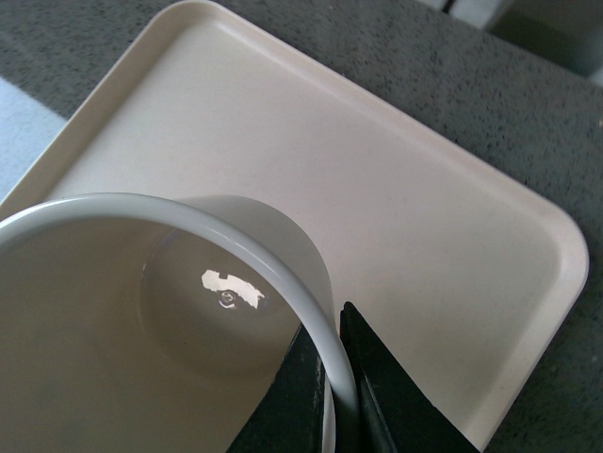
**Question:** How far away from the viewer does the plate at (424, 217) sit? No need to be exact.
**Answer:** about 22 cm

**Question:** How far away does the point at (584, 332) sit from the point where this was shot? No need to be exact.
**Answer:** about 21 cm

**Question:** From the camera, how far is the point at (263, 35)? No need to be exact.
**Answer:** about 24 cm

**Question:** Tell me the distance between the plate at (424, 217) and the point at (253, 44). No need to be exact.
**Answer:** about 16 cm

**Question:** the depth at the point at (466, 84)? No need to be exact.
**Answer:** about 24 cm

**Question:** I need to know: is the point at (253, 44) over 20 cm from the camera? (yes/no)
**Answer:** yes

